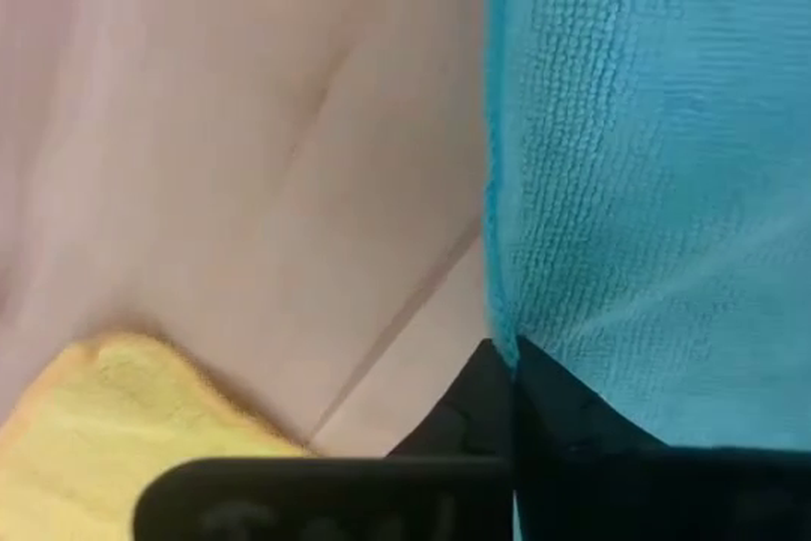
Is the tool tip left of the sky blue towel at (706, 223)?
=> Yes.
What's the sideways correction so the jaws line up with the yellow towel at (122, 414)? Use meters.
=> Left: 0.109 meters.
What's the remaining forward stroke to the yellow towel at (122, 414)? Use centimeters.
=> 2.5 centimeters.
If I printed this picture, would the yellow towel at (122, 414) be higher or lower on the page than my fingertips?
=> Lower.
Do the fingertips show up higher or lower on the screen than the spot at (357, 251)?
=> Lower.
